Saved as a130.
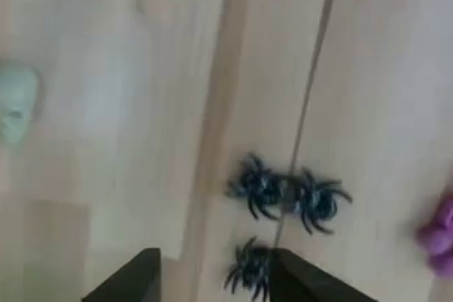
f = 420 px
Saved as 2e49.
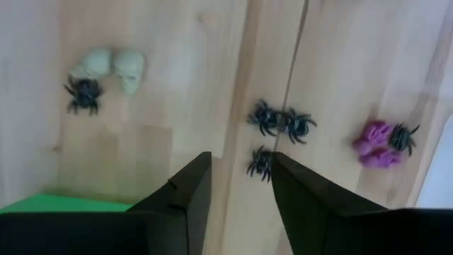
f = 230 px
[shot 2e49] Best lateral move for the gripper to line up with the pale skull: left.
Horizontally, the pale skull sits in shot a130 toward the left.
